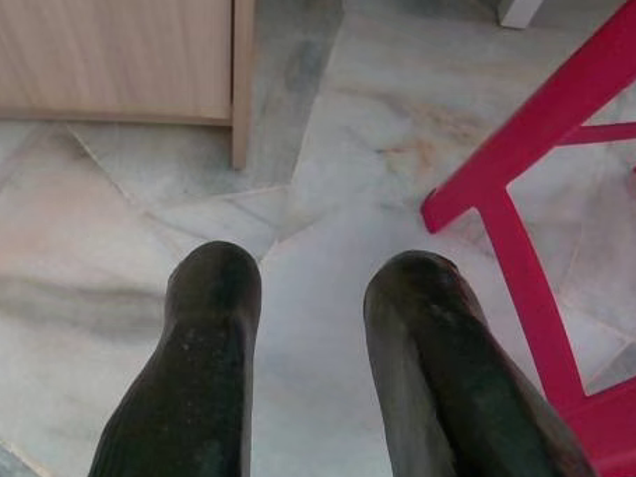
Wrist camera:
greater camera distance (the spot at column 309, row 162, the spot at column 143, row 39): The spot at column 309, row 162
the spot at column 106, row 88 z-depth: 20.8 inches
Euclidean the spot at column 478, row 13–the spot at column 415, row 39: 4.7 inches
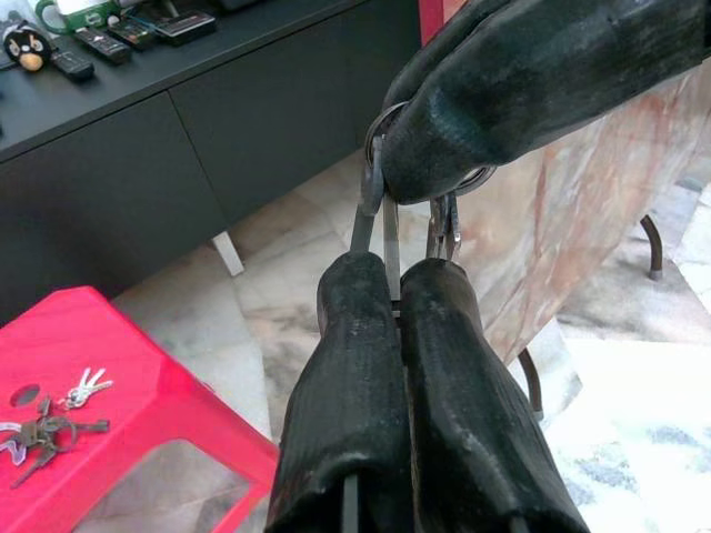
greater camera distance (the spot at column 256, row 287, the spot at column 631, row 57): The spot at column 256, row 287
the spot at column 616, row 358 z-depth: 36.2 inches
Euclidean the spot at column 616, row 358–the spot at column 631, row 57: 39.5 inches
